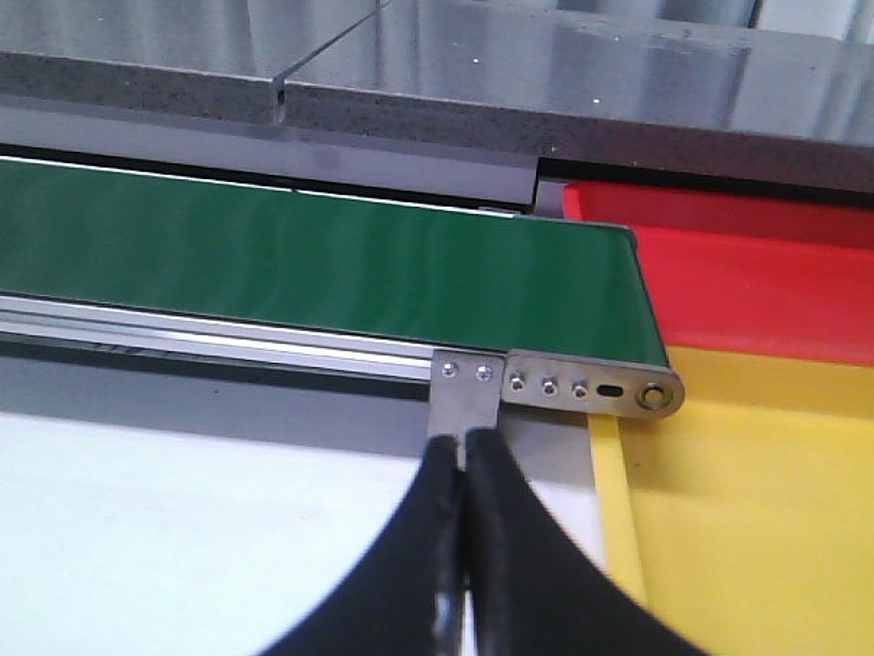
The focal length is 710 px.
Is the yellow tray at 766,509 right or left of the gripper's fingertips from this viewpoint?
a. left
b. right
b
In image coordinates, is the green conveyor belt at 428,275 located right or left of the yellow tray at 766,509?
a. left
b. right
a
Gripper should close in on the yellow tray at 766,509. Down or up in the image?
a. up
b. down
b
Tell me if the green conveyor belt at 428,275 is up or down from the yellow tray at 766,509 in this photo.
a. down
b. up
b
